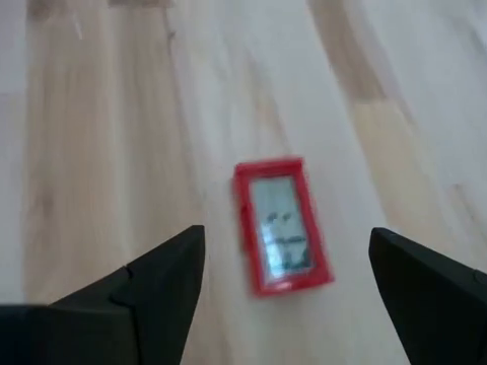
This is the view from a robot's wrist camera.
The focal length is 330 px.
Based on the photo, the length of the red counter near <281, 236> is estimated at 6.2 cm.
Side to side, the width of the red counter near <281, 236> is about 3.5 cm.
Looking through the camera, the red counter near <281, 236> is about 15.3 cm away.
